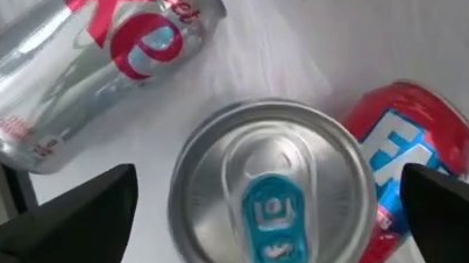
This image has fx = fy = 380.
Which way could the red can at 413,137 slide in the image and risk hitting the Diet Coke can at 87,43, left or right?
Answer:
left
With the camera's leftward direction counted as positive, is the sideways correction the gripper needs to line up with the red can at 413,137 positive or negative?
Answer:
negative
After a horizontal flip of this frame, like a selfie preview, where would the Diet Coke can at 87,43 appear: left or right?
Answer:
right
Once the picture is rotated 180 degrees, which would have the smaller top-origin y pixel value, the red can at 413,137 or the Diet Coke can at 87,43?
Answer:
the red can
